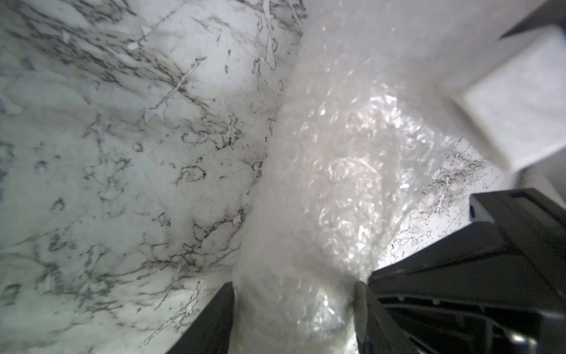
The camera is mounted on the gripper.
**Quick one: point <70, 167> nearer the lens than point <467, 71>?**
no

**Quick one: point <476, 62> nearer the lens than point <177, 132>?**
yes

**distance camera point <224, 339>**
3 inches

**Estimate depth: point <128, 26>.**
4 inches

**Determine the distance from point <467, 71> to point <224, 339>.**
5 inches

